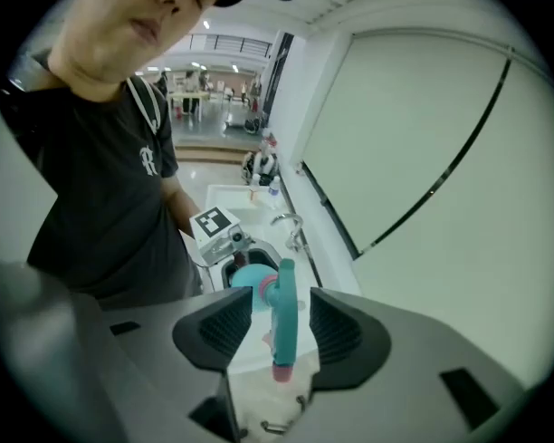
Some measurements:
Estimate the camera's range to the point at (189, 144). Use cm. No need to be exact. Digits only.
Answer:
240
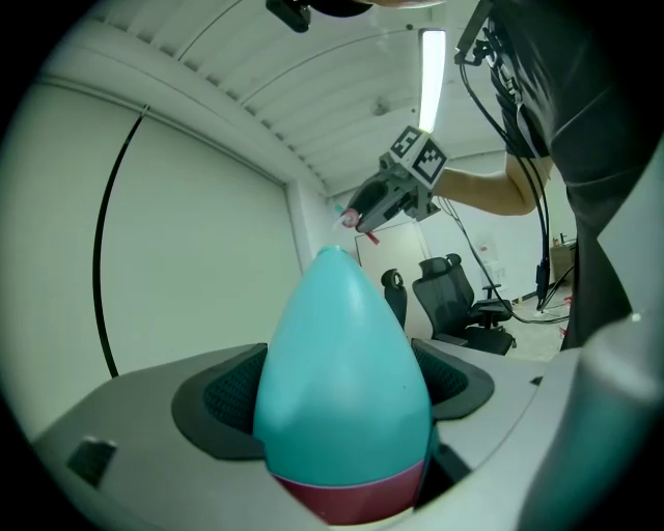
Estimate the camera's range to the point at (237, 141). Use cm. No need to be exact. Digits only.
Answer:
111
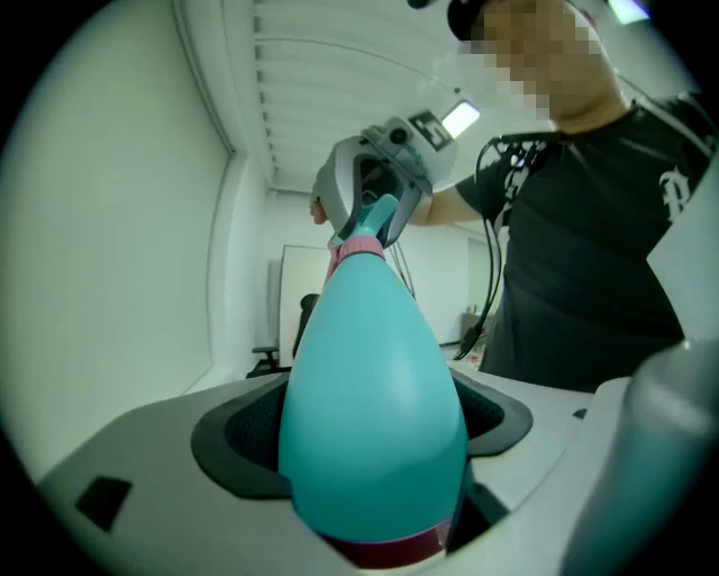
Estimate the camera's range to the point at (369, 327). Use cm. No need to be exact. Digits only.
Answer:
8
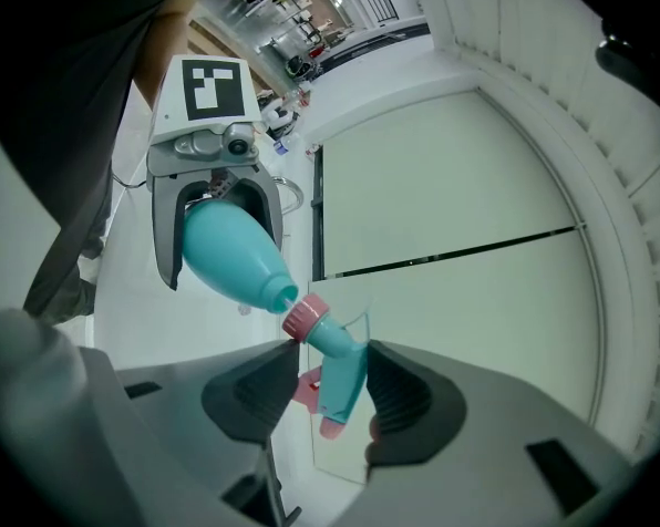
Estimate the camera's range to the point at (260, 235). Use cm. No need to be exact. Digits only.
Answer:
13
